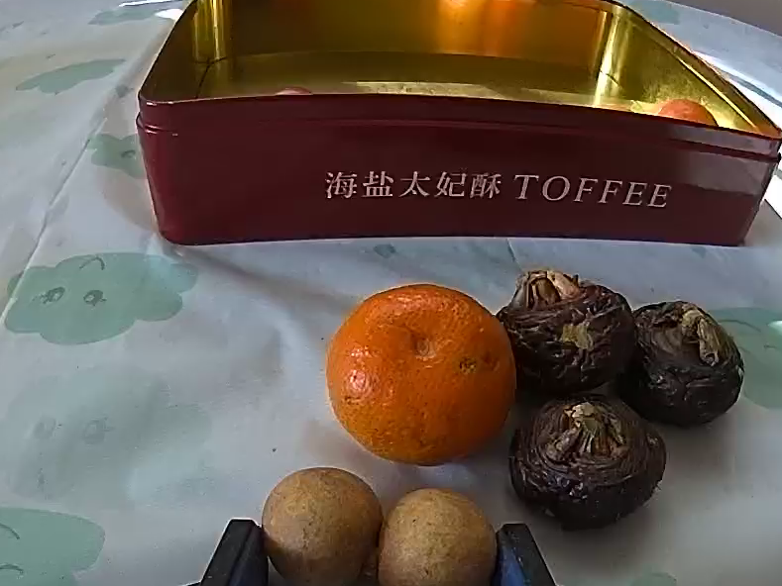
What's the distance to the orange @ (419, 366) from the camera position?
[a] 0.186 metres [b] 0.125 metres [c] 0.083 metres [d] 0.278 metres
[b] 0.125 metres
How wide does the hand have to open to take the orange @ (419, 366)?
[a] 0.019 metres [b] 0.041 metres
[b] 0.041 metres
